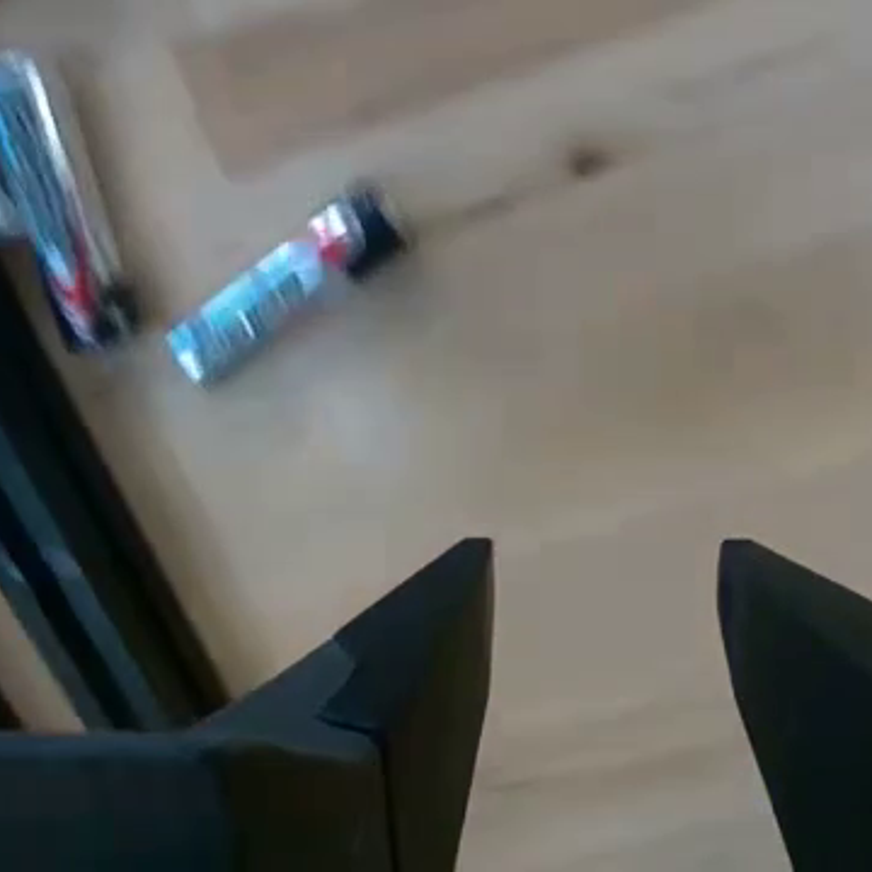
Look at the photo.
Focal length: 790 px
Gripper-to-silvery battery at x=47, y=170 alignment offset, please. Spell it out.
Left: ten centimetres, up: five centimetres.
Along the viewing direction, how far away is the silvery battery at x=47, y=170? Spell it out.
Fourteen centimetres.
